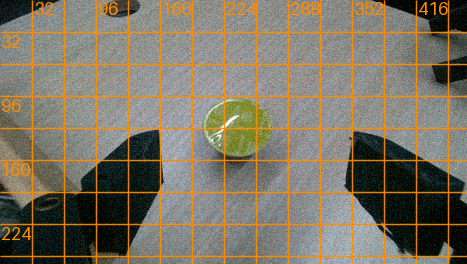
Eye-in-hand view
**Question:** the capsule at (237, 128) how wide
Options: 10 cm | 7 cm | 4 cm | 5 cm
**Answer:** 5 cm

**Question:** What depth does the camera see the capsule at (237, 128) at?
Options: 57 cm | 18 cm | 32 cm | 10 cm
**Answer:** 18 cm

